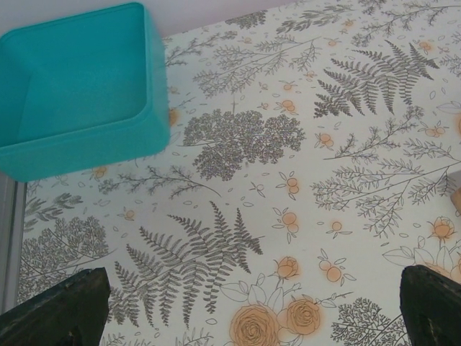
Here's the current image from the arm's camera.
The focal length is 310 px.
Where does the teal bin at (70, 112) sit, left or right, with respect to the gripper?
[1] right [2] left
[2]
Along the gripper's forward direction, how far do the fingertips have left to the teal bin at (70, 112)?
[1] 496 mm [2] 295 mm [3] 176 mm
[2]
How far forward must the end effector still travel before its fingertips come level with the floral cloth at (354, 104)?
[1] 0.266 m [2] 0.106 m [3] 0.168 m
[1]
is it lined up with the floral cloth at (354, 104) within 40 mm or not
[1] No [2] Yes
[1]
